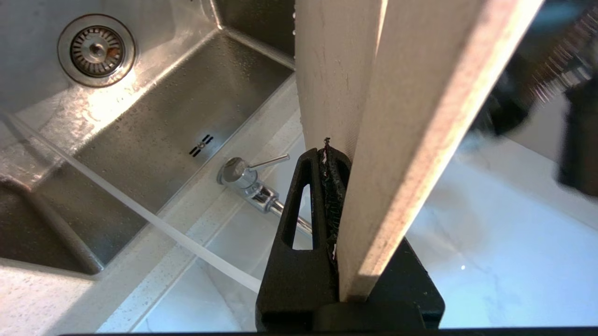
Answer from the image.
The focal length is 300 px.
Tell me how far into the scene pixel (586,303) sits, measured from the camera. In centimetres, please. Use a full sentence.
From the viewpoint of this photo, pixel (586,303) is 50.0 cm away.
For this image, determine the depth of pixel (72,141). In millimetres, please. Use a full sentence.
Pixel (72,141) lies at roughly 514 mm from the camera.
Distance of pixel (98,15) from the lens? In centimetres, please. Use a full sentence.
From the viewpoint of this photo, pixel (98,15) is 45.2 cm away.
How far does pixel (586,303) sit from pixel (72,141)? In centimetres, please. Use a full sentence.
The direct distance between pixel (72,141) and pixel (586,303) works out to 92.3 cm.
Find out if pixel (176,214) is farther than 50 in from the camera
No.
